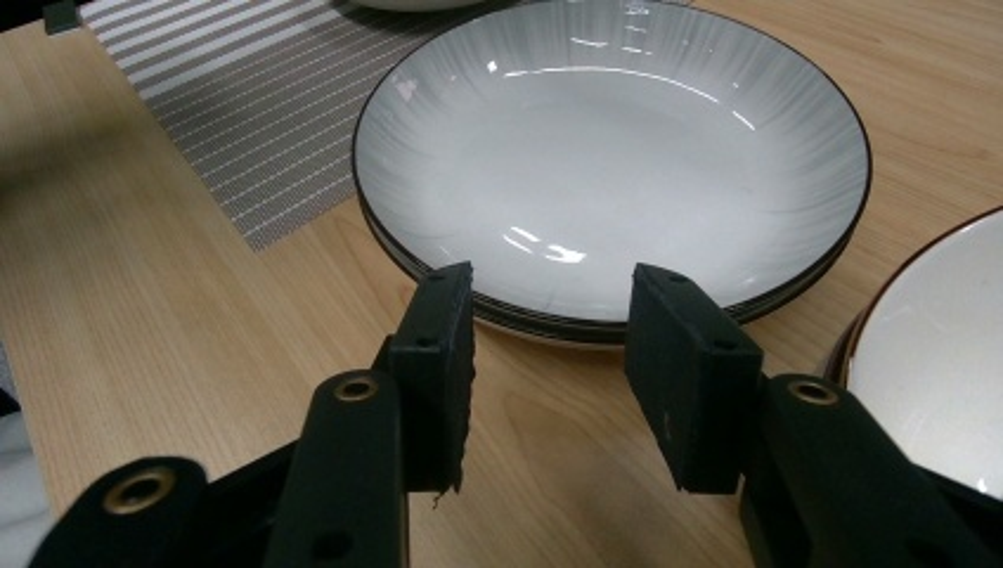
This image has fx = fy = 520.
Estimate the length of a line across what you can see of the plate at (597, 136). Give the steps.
True size ≈ 16.7 cm
Edge pixels: (356, 172), (869, 172)
Apparent size = 869 − 356 = 513 px
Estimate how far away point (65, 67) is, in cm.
31.3
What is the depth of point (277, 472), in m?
0.07
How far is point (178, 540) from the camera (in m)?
0.05
